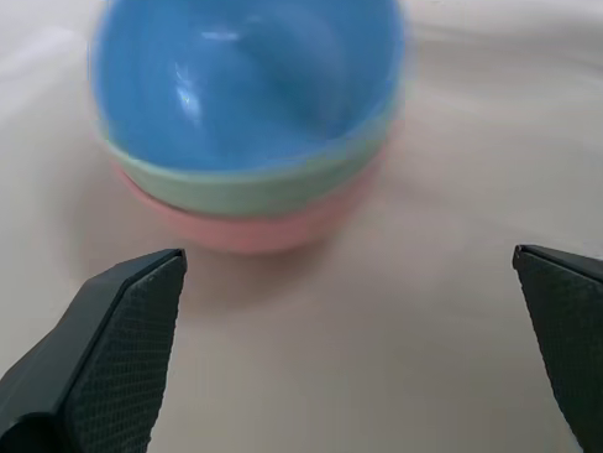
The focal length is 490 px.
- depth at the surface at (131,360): 7 cm
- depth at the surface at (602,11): 38 cm
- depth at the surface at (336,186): 19 cm
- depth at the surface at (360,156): 19 cm
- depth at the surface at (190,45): 26 cm
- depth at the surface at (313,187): 19 cm
